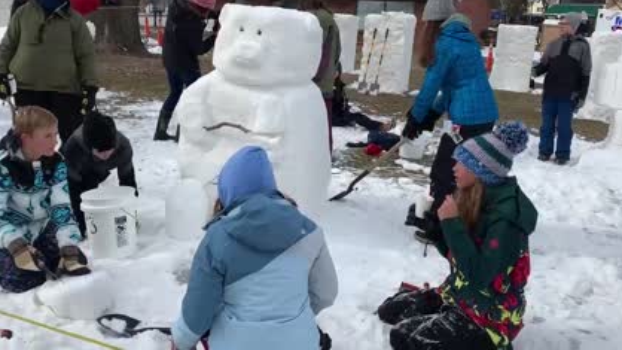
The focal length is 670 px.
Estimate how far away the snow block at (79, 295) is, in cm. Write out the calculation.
Endpoints: (36, 300), (112, 284)
Actual span ≈ 35.3 cm
Apparent span = √((112 - 36)² + (300 - 284)²) = 78 px
Distance from the camera = focal length · actual span / apparent span = 670 · 35.3 / 78 = 303.2 cm
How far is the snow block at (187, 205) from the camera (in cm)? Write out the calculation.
Endpoints: (188, 178), (188, 239)
Actual span ≈ 37.6 cm
Apparent span = 239 - 178 = 61 px
Distance from the camera = focal length · actual span / apparent span = 670 · 37.6 / 61 = 413.0 cm
